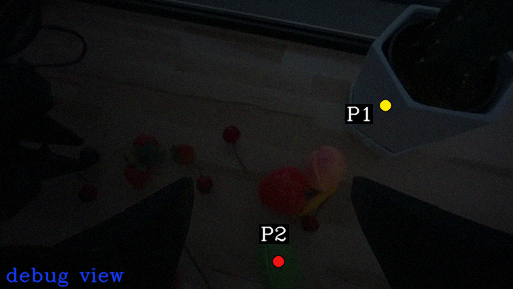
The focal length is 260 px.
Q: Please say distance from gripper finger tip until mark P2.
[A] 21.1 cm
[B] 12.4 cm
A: A
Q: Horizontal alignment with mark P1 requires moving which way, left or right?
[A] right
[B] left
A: A
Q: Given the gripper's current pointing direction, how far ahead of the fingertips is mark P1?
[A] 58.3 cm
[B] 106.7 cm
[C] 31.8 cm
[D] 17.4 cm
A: D
